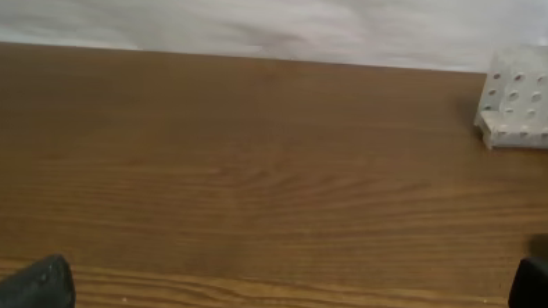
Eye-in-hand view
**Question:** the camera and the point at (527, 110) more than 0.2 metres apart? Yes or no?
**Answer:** yes

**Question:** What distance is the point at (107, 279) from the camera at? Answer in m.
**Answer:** around 0.32 metres

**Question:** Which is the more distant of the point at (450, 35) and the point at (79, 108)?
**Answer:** the point at (450, 35)

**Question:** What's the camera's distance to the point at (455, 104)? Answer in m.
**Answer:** around 0.53 metres

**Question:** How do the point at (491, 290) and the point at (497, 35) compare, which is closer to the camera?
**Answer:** the point at (491, 290)

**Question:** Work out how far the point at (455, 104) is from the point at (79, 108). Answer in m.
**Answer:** around 0.44 metres

